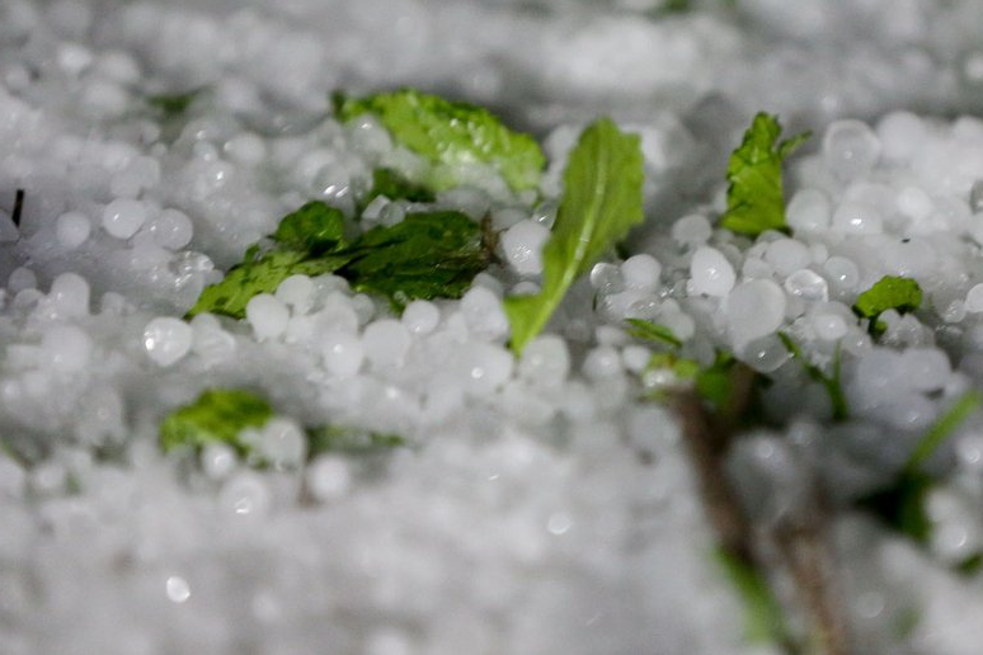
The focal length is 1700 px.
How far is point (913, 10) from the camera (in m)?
0.358
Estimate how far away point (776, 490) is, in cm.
24.4
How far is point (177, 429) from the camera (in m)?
0.255
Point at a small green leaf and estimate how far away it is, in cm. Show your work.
Pixel: (584, 221)
Edge pixels: (518, 352), (626, 135)
Span in pixels = √((626 - 518)² + (352 - 135)²) = 242 px
True span ≈ 4.0 cm
Distance = focal length × true span / span in pixels = 1700 × 4.0 / 242 = 28.1 cm
